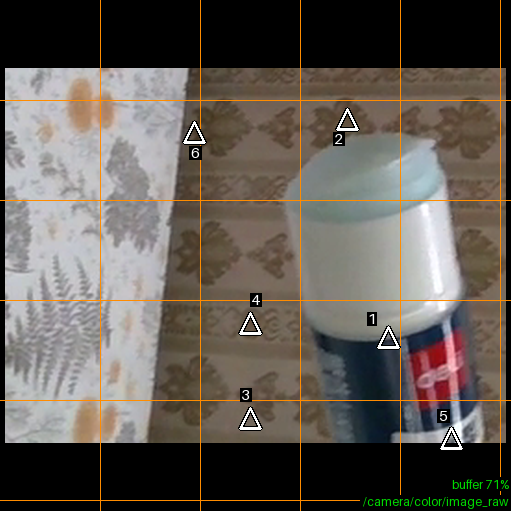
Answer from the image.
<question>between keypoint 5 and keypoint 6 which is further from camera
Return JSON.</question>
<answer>{"answer": "keypoint 6"}</answer>
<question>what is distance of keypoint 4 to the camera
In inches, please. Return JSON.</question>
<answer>{"answer_in": 29.6}</answer>
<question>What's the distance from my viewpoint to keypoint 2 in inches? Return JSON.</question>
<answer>{"answer_in": 30.3}</answer>
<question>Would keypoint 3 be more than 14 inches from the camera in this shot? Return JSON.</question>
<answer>{"answer": true}</answer>
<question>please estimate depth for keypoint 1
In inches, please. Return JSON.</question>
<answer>{"answer_in": 4.0}</answer>
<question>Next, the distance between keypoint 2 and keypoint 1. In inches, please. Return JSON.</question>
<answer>{"answer_in": 27.2}</answer>
